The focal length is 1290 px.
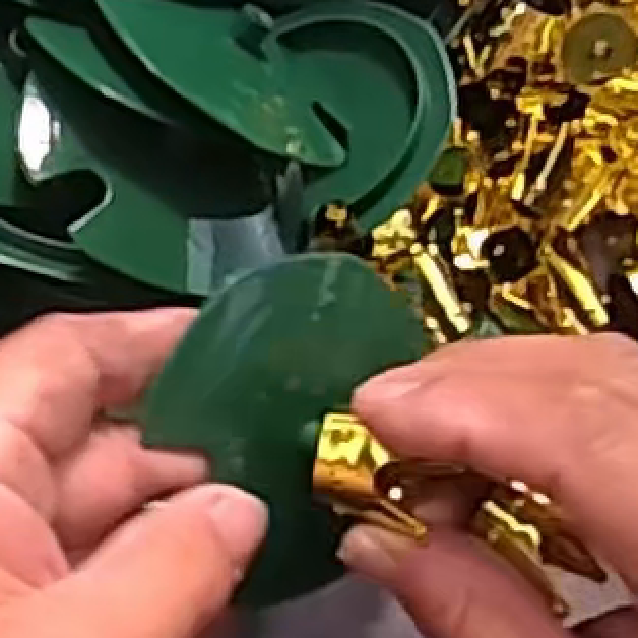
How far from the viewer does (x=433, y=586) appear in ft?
0.825

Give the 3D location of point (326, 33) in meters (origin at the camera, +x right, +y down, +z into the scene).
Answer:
(0.002, -0.080, 0.356)

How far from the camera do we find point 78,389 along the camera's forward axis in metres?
0.237

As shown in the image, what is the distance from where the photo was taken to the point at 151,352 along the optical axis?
25.2 centimetres

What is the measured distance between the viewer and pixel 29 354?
231mm

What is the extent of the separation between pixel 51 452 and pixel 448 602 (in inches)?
3.14

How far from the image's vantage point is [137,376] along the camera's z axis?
0.249 m

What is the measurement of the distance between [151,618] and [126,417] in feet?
0.144

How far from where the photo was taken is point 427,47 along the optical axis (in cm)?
34.3

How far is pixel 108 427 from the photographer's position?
25.1 cm

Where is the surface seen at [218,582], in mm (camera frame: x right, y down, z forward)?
(-19, 49, 242)

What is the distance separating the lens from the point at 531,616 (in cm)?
24.6

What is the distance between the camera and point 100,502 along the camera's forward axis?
0.808 ft

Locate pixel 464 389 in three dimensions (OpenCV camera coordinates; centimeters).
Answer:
(2.6, 1.3, 24.0)
